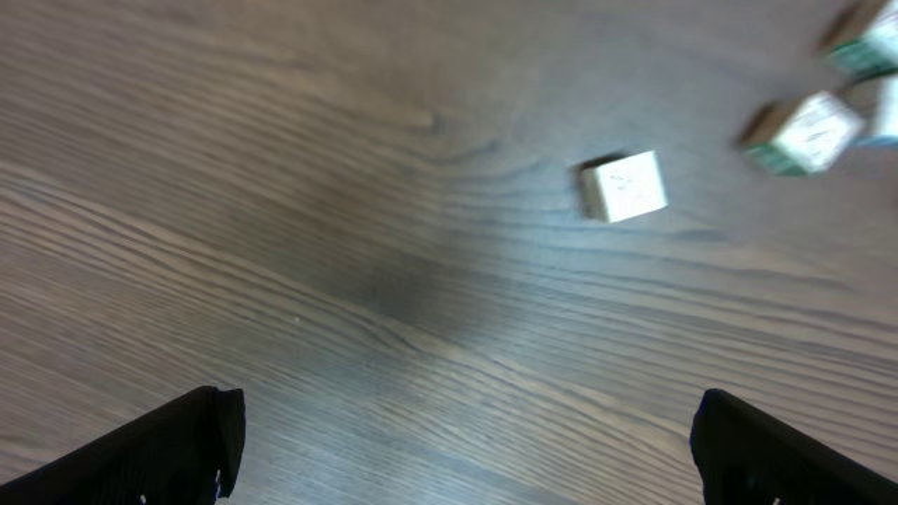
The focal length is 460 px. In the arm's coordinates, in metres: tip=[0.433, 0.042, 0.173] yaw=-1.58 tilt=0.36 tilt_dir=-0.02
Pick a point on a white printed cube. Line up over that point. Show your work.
White printed cube: pixel (622, 183)
Going straight down, the gripper lands at: (447, 279)
Offset right in the picture ≈ 0.090 m
Offset up in the picture ≈ 0.057 m
Picture right, in the arm's axes = (cos(yaw), sin(yaw)) = (cos(-1.58), sin(-1.58)) = (-0.009, -1.000)
Picture up, in the arm's axes = (-sin(yaw), cos(yaw)) = (1.000, -0.009)
Move = offset right · picture right + offset up · picture up = 0.090 · (-0.009, -1.000) + 0.057 · (1.000, -0.009) = (0.056, -0.091) m
Target = tip + move = (0.433, 0.042) + (0.056, -0.091) = (0.489, -0.049) m
Distance to move = √(0.056² + (-0.091)²) = 0.107 m
Lined up before the move (within 0.02 m)? 0.107 ≥ 0.02, so no
